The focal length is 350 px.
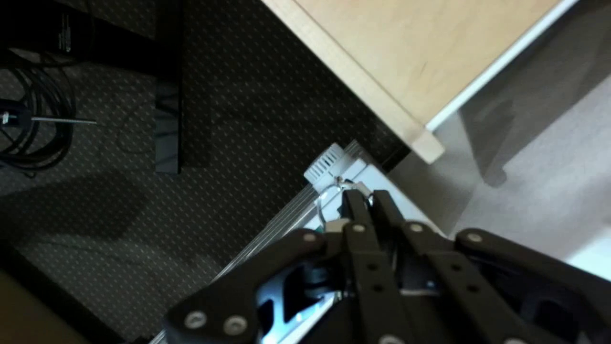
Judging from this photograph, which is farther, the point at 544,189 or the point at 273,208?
the point at 273,208

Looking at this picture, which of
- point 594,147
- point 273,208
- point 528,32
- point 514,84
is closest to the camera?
point 528,32

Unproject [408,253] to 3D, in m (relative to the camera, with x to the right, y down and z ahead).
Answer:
(0.035, 0.027, 0.118)

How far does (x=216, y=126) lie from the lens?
1033 mm

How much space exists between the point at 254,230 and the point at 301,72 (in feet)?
1.607

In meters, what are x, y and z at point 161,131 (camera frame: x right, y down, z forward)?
(-0.427, -0.126, 1.031)

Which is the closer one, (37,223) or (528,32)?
(528,32)

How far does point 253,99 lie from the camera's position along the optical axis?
101.0cm

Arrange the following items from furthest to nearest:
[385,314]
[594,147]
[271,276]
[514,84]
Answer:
1. [514,84]
2. [594,147]
3. [271,276]
4. [385,314]

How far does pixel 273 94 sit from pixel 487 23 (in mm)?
764

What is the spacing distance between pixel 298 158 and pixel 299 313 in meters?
0.916

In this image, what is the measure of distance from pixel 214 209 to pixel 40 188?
573mm

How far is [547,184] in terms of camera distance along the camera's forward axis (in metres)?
0.411

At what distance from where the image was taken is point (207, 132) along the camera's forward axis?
1.038m

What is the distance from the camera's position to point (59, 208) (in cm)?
113.2

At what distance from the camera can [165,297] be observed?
3.766 ft

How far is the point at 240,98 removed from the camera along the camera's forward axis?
1.013 meters

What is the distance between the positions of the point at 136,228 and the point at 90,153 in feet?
0.889

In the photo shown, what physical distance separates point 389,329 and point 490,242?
0.207ft

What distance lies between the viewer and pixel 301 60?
980 millimetres

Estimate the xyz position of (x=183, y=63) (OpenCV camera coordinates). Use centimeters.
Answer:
(-35.5, -31.8, 101.2)

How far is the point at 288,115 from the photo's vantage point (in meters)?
1.009

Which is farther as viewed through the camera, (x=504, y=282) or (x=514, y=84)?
(x=514, y=84)
